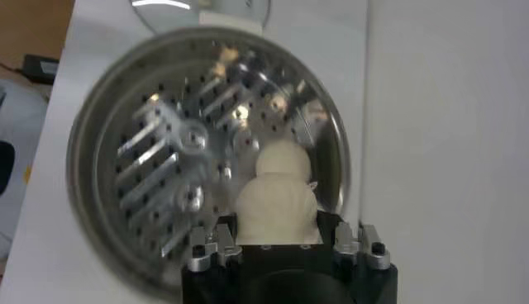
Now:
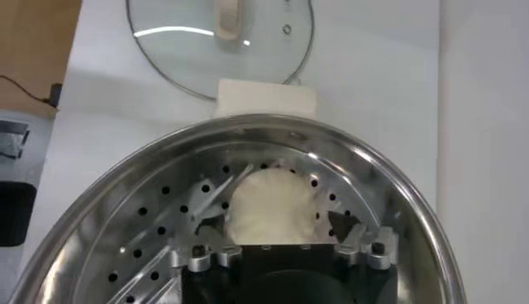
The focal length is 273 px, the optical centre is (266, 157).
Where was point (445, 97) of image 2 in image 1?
[369, 63]
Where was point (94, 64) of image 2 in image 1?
[94, 15]
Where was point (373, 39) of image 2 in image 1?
[316, 16]
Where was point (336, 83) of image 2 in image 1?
[287, 46]
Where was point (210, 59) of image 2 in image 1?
[188, 20]
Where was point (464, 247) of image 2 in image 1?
[380, 172]
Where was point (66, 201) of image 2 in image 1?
[70, 120]
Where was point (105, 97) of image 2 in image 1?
[103, 41]
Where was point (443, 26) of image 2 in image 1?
[368, 11]
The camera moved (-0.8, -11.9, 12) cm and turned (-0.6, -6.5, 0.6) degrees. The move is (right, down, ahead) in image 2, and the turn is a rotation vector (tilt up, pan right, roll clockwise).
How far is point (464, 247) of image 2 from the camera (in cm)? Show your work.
In image 1: (380, 172)
Lens distortion: small
With the camera's turn undone = (380, 172) rotated by (0.6, 6.5, -0.6) degrees = (418, 168)
Parallax in y = 168 − 247 = -79 px
Pixels from centre = 168 − 157 = 11 px
Depth = (focal length × move down − pixels from centre × move ahead) ÷ parallax = (273 × (-11.9) − 11 × 12) ÷ (-79) = (-3248.7 − 132) ÷ (-79) = -3380.7 ÷ (-79) = 42.8 cm
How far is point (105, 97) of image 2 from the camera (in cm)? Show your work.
In image 1: (103, 41)
Lens distortion: small
With the camera's turn undone = (103, 41) rotated by (0.6, 6.5, -0.6) degrees = (141, 46)
Parallax in y = 46 − 97 = -51 px
Pixels from centre = 46 − 157 = -111 px
Depth = (focal length × move down − pixels from centre × move ahead) ÷ parallax = (273 × (-11.9) − (-111) × 12) ÷ (-51) = (-3248.7 − (-1332)) ÷ (-51) = -1916.7 ÷ (-51) = 37.6 cm
